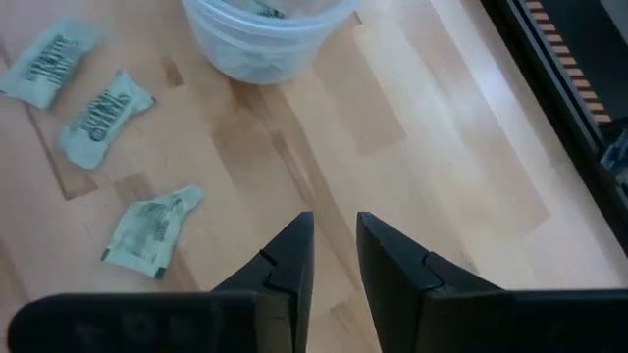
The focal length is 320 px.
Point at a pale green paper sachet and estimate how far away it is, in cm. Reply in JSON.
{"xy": [88, 135], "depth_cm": 18.0}
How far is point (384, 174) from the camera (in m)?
0.231
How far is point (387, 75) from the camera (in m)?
0.249
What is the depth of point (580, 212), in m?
0.268
